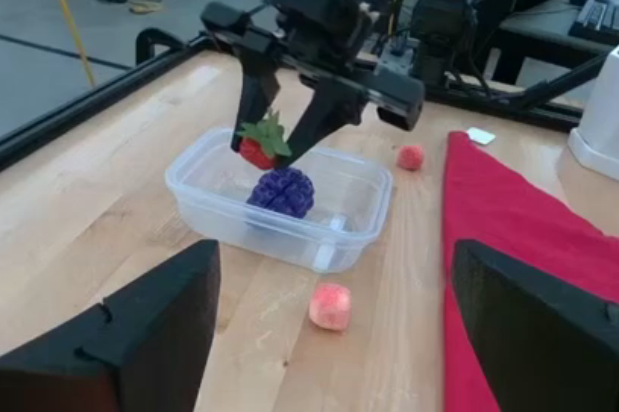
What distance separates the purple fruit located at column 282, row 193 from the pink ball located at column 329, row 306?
About 10.9 cm apart.
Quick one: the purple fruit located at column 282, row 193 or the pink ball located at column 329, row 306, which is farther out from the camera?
The purple fruit is the farther one.
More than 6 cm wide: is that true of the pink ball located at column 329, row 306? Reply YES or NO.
NO.
